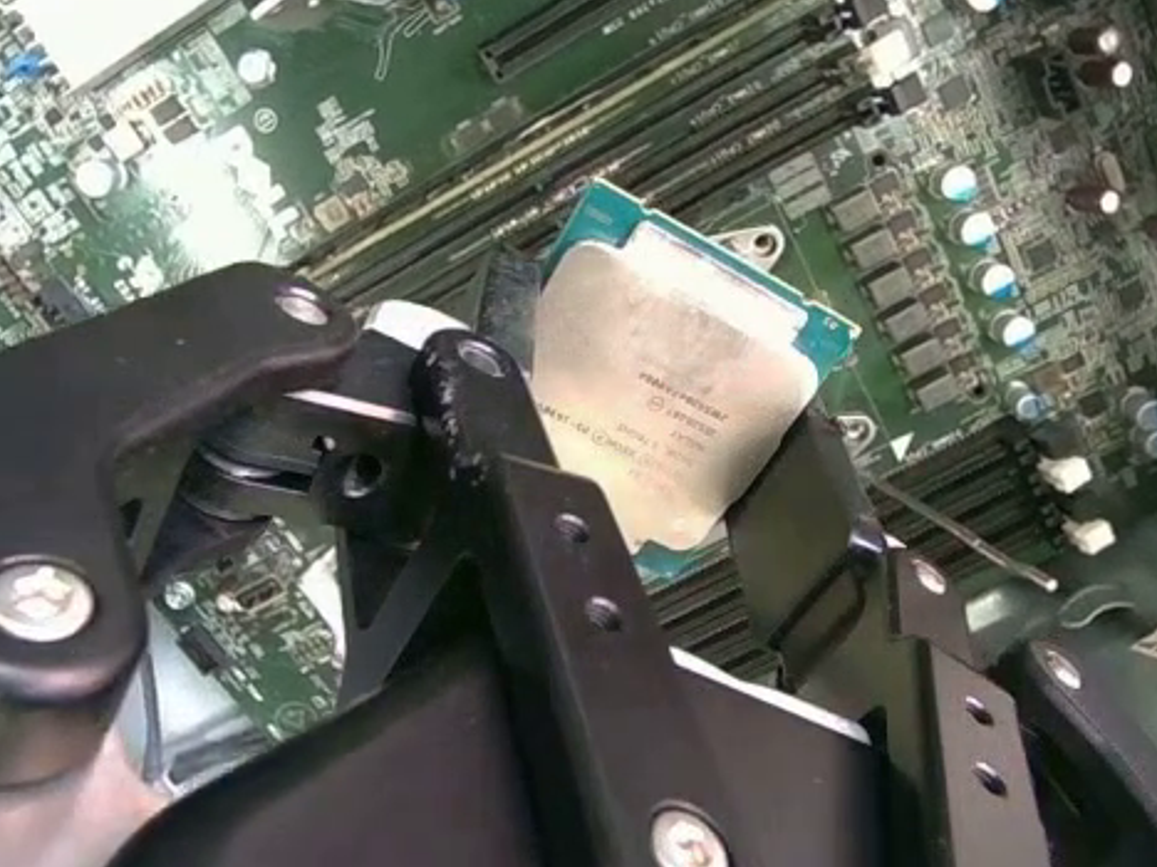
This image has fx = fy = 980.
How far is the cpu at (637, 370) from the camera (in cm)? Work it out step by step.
Actual span: about 4.1 cm
Opposite edges: (538, 309), (772, 453)
Span in the image = sqrt((772 - 538)^2 + (453 - 309)^2) = 275 px
Distance from the camera = focal length * actual span / span in the image = 980 * 4.1 / 275 = 14.6 cm
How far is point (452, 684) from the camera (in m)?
0.074
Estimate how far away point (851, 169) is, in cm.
23.3
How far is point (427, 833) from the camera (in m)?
0.062
